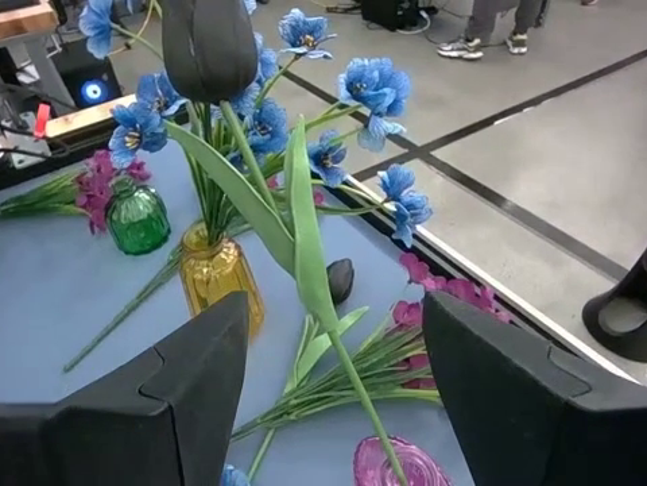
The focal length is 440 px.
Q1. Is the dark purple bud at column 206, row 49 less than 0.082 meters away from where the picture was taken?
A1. no

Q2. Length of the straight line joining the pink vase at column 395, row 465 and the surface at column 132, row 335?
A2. 0.28 meters

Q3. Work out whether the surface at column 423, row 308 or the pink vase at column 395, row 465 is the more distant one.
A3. the pink vase at column 395, row 465

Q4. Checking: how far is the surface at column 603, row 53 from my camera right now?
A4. 2.81 meters

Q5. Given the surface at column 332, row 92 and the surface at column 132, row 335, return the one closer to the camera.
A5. the surface at column 132, row 335

